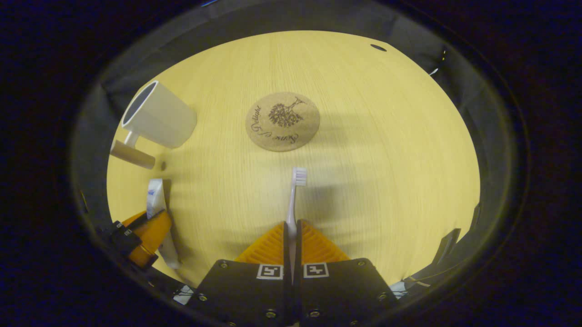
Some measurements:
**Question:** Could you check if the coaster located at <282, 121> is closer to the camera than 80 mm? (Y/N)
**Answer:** N

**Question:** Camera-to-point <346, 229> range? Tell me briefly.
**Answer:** In this image, the depth of point <346, 229> is roughly 144 mm.

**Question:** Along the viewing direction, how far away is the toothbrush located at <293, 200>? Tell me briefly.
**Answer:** In camera coordinates, the toothbrush located at <293, 200> has a depth of 152 mm.

